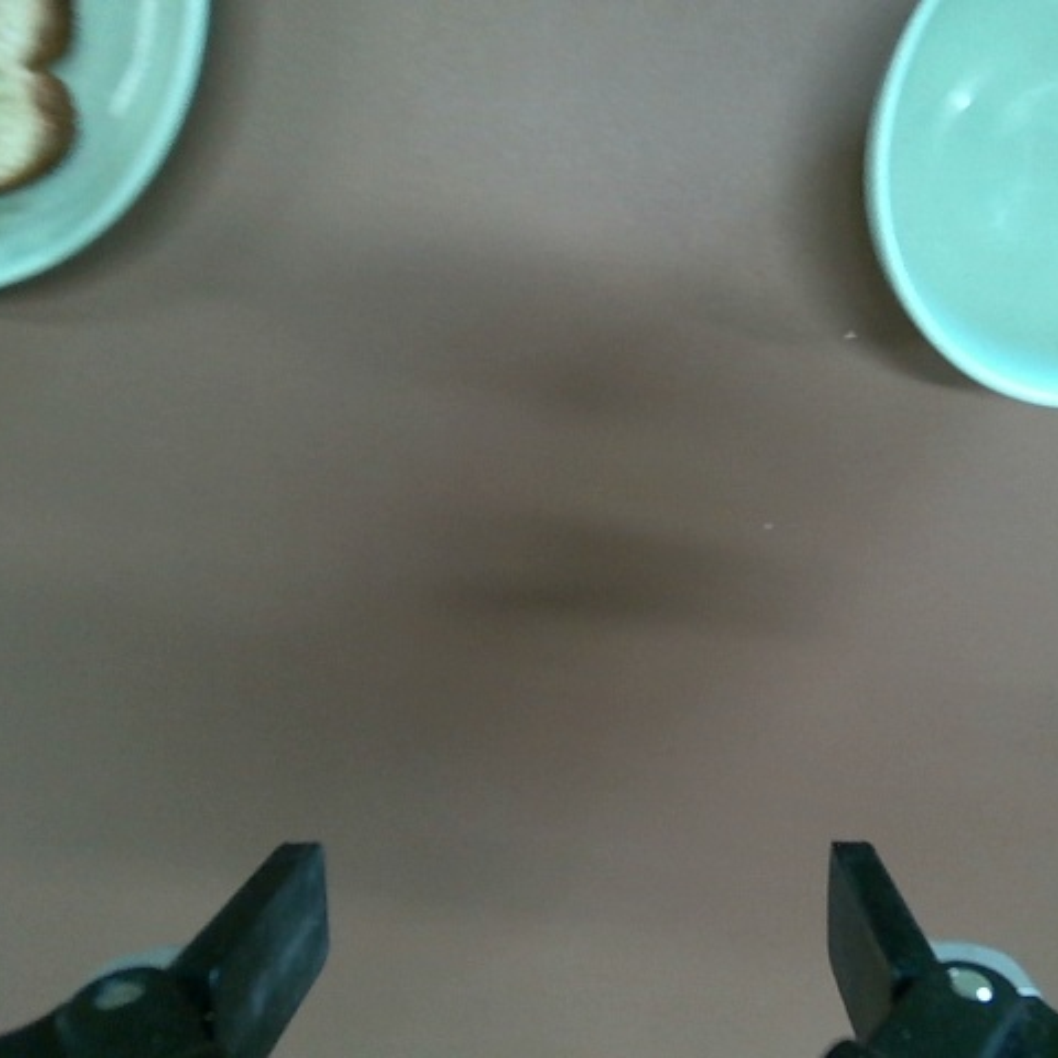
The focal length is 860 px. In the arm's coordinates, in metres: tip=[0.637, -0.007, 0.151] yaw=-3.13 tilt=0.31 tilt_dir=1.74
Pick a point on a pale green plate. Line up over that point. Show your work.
Pale green plate: pixel (128, 67)
Where the gripper would land: (580, 544)
Gap right in the picture ~ -0.122 m
Gap up in the picture ~ 0.154 m
Picture right, in the arm's axes = (cos(yaw), sin(yaw)) = (cos(-3.13), sin(-3.13)) = (-1.000, -0.012)
Picture up, in the arm's axes = (-sin(yaw), cos(yaw)) = (0.012, -1.000)
Move = gap right * picture right + gap up * picture up = -0.122 * (-1.000, -0.012) + 0.154 * (0.012, -1.000) = (0.124, -0.153) m
Target = tip + move = (0.637, -0.007) + (0.124, -0.153) = (0.761, -0.160) m
Length of the move = sqrt(0.124**2 + (-0.153)**2) = 0.197 m
Lined up already (within 0.02 m)? 0.197 >= 0.02, so no
